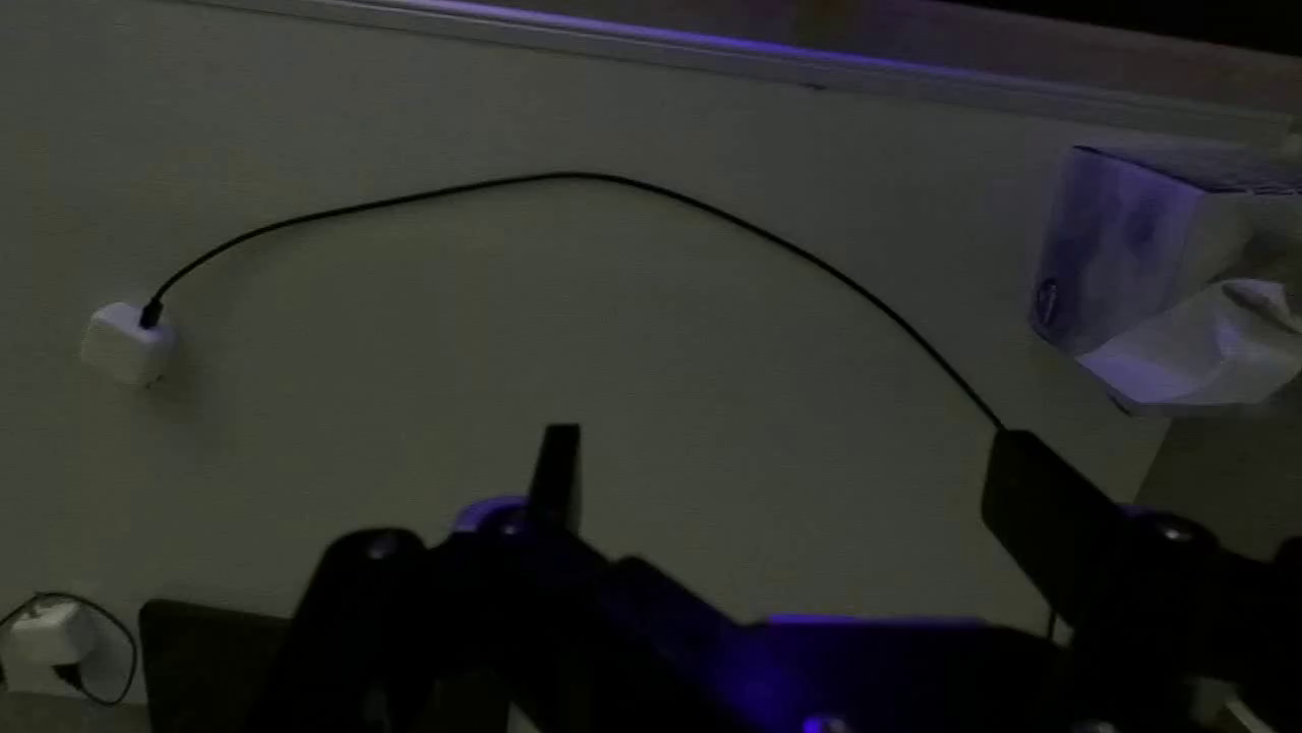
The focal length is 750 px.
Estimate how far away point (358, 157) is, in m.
0.466
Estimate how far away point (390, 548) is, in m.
0.106
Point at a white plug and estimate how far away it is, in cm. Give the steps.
Position in the image: (124, 349)
Edge pixels: (111, 376), (140, 317)
Apparent size = √((140 − 111)² + (376 − 317)²) = 66 px
True size ≈ 4.6 cm
Depth = focal length × true size / apparent size = 750 × 4.6 / 66 = 52.3 cm
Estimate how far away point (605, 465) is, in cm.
55.5
